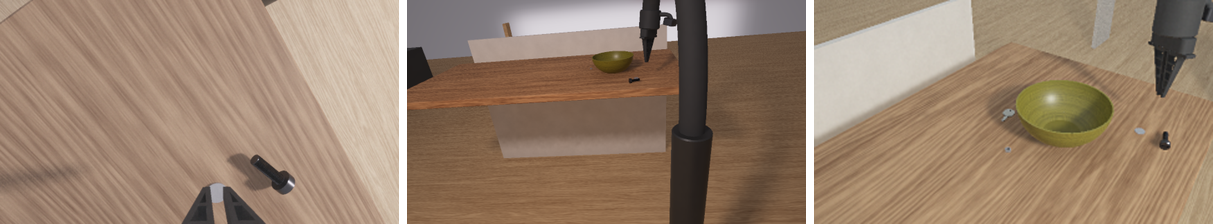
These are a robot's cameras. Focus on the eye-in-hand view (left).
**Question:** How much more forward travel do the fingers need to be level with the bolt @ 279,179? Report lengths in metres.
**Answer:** 0.060 m

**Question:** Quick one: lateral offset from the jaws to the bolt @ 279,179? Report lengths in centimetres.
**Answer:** 5.8 cm to the right

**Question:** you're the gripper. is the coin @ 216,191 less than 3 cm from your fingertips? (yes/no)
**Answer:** No

